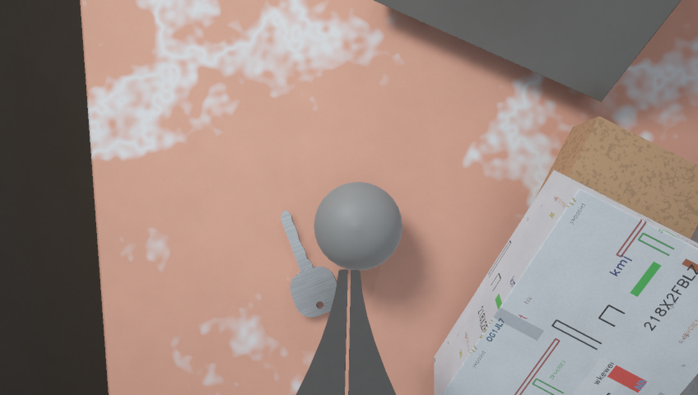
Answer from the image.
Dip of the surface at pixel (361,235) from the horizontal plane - 10°
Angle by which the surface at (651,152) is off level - 0°
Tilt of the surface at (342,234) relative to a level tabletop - 21°
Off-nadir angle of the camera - 3°
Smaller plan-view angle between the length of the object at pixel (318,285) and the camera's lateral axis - 69°
